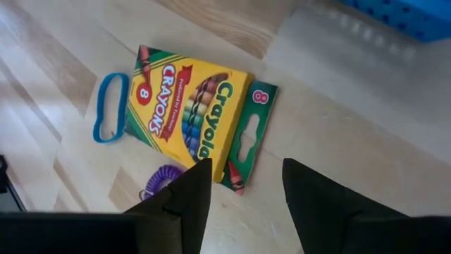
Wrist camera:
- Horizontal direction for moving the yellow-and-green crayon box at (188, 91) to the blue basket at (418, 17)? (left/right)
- right
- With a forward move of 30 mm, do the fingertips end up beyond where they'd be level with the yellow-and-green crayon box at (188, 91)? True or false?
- false
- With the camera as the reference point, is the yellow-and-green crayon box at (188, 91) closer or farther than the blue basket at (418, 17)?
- farther
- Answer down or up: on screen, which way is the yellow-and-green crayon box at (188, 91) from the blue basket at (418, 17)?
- down
